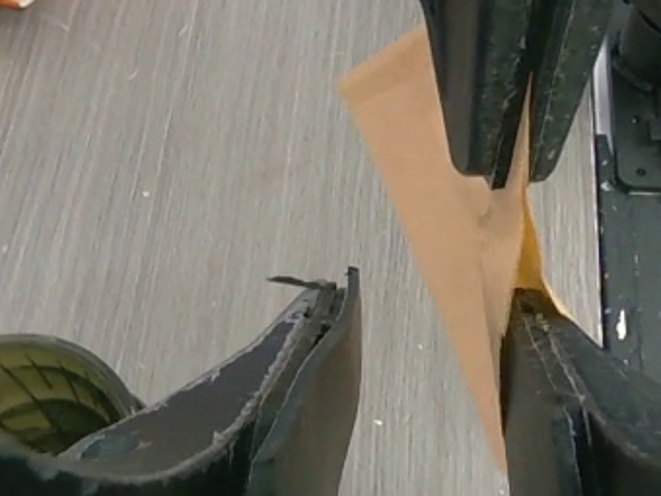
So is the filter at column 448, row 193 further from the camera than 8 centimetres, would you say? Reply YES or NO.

YES.

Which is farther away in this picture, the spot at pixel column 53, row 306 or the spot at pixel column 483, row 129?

The spot at pixel column 53, row 306.

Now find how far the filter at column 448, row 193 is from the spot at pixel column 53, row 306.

39.1 centimetres.

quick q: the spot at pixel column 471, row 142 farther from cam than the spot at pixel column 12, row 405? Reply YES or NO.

NO.

